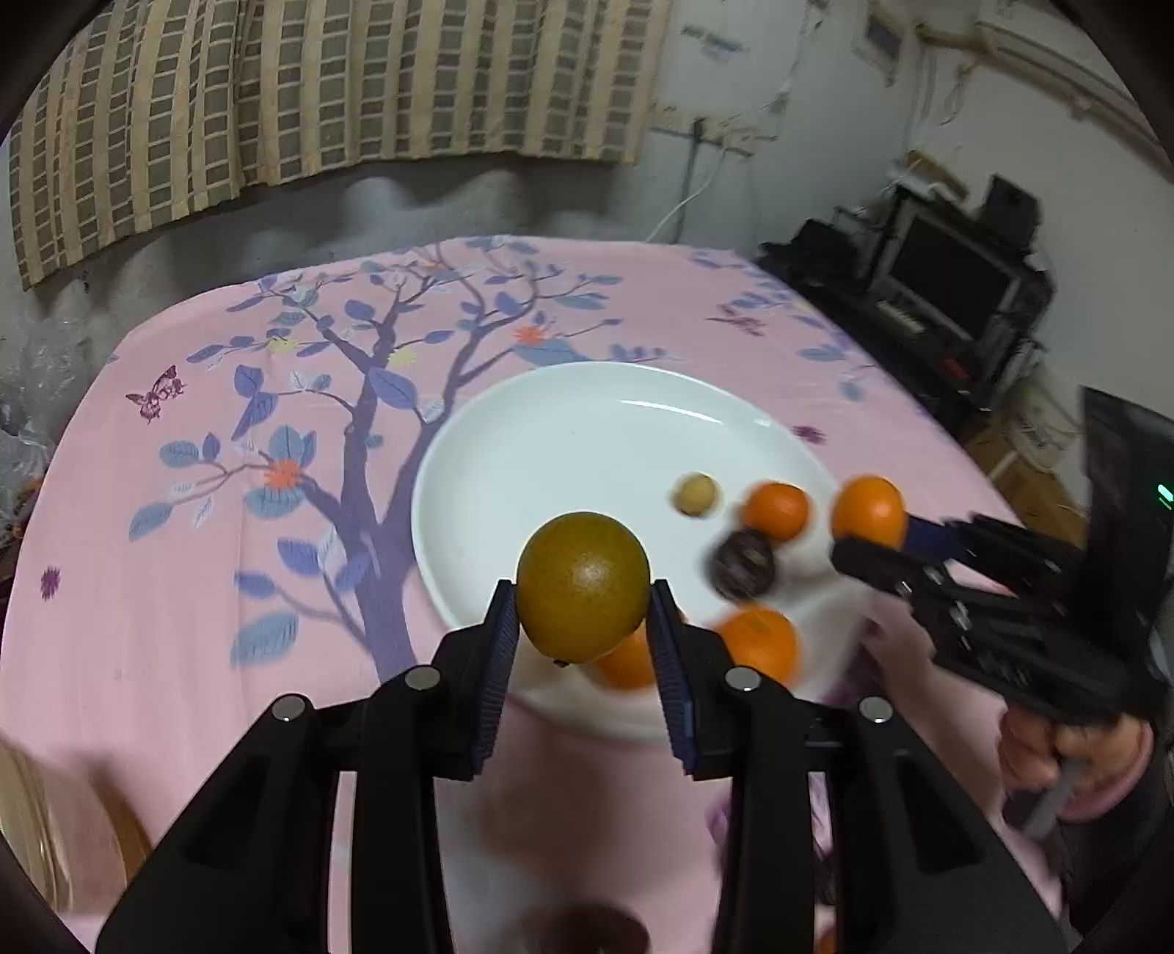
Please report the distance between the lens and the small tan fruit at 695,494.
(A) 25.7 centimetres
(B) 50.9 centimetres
A
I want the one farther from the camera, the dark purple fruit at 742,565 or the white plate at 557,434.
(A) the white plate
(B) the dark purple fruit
A
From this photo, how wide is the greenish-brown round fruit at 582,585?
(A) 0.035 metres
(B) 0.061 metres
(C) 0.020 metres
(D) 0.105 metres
A
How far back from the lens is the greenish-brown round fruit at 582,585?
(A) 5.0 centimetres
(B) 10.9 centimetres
B
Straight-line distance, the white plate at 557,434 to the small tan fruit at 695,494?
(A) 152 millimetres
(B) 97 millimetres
B
